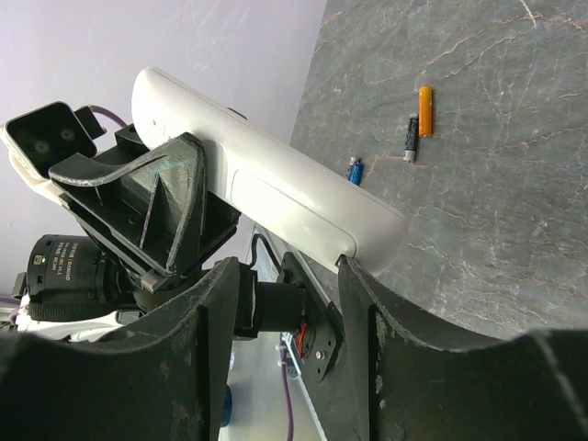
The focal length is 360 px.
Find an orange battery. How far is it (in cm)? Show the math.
Location: (425, 94)
Endpoints: (425, 85), (425, 136)
Size in pixels = 136 − 85 = 51 px
Actual size ≈ 4.4 cm
Depth = focal length × actual size ÷ size in pixels = 360 × 4.4 ÷ 51 = 31.1 cm
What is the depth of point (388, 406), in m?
0.075
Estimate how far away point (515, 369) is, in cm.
3.8
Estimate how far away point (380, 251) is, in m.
0.142
